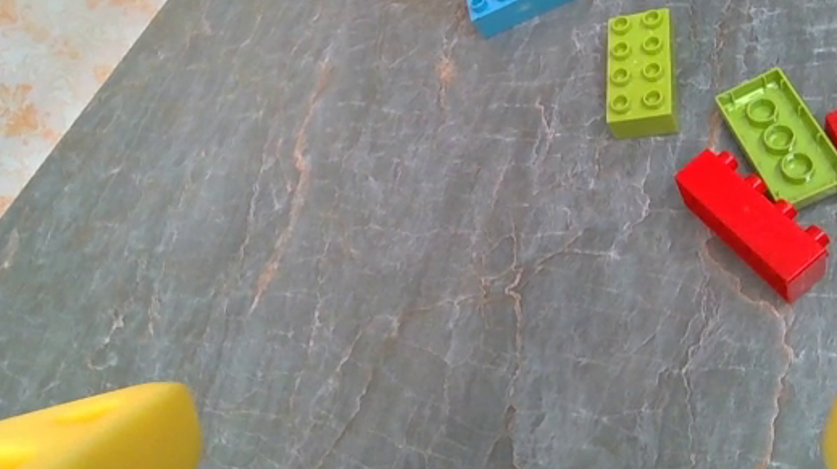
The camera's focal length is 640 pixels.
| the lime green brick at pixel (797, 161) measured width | 0.03 metres. |
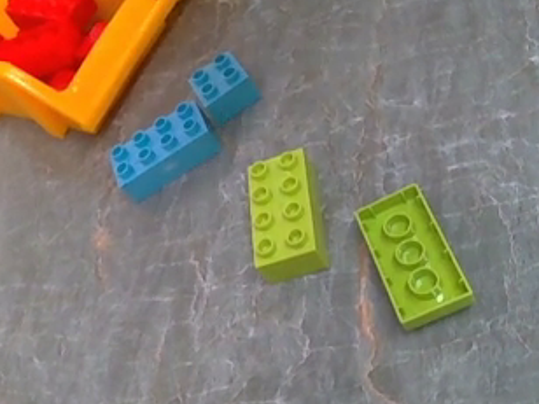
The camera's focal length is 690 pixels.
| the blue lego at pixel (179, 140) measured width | 0.04 metres. |
